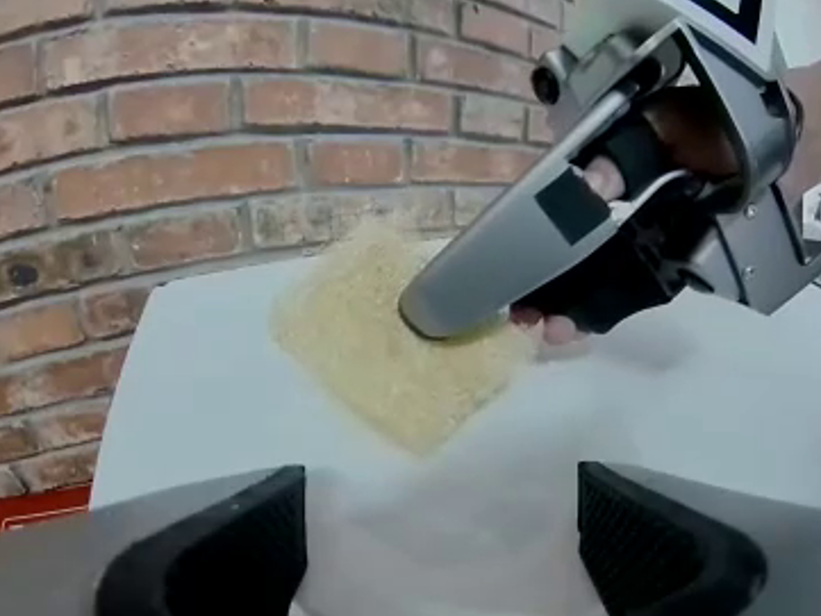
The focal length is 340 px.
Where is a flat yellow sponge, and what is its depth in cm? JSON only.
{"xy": [371, 360], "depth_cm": 13.2}
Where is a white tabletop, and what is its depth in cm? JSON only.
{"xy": [201, 383], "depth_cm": 16.4}
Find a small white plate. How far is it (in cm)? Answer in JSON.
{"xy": [449, 517], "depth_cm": 11.1}
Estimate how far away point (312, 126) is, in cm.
31.0
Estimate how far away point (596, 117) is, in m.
0.106
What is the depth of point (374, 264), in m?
0.137
